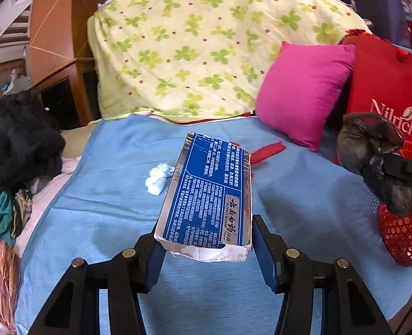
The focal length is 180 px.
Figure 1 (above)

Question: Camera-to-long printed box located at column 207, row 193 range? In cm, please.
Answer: About 11.2cm.

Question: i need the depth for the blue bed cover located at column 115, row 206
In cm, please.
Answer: About 34.0cm.

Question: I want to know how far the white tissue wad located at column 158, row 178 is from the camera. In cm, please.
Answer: About 37.1cm.

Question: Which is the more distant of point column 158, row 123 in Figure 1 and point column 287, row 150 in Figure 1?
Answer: Point column 158, row 123 in Figure 1.

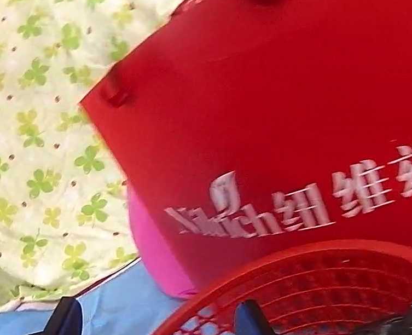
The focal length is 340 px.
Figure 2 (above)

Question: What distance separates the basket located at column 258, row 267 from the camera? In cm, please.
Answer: About 24.8cm.

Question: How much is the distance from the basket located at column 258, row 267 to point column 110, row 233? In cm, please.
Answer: About 81.8cm.

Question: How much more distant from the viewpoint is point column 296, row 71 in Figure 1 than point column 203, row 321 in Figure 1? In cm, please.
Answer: About 30.5cm.

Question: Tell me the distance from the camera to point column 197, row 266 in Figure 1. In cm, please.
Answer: About 21.7cm.

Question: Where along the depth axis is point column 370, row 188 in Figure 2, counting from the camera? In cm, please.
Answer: About 20.7cm.

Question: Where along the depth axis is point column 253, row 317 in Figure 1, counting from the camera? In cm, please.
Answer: About 14.5cm.

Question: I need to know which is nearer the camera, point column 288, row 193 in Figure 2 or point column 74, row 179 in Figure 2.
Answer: Point column 288, row 193 in Figure 2.

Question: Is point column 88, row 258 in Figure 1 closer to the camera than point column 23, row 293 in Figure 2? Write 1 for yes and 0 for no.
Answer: 1

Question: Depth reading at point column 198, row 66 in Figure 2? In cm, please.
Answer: About 20.8cm.

